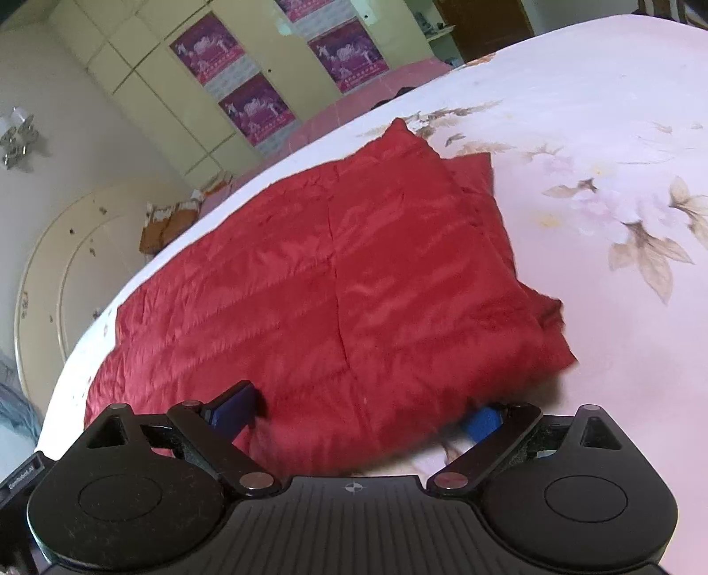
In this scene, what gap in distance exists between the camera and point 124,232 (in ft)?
4.73

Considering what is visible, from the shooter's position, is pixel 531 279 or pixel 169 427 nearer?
pixel 169 427

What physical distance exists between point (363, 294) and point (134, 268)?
1748 mm

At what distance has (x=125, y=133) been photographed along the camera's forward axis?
164.8 cm

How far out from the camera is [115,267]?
132.2 centimetres

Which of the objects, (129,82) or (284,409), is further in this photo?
(129,82)

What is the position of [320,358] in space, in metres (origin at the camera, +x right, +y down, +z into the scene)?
(-0.015, 0.023, 0.141)

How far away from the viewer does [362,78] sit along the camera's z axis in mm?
1854

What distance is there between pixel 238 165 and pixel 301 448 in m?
2.50

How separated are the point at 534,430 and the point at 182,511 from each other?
3.39 inches

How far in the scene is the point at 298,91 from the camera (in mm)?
1875

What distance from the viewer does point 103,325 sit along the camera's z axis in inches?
22.45

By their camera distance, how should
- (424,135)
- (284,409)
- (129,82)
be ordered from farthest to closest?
(129,82) → (424,135) → (284,409)

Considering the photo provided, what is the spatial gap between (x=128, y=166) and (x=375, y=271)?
88.48 inches

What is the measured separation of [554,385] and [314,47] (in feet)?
7.66

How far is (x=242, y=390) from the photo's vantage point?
0.420ft

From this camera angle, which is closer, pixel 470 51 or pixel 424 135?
pixel 424 135

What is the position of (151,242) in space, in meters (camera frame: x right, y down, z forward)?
(-1.122, -0.347, 1.551)

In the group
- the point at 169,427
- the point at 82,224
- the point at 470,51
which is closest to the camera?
the point at 169,427

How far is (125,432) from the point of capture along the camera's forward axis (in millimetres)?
64

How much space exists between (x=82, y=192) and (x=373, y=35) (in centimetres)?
200.6

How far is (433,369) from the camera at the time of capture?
4.08 inches

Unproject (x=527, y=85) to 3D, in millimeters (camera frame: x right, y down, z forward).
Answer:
(197, -252, 277)
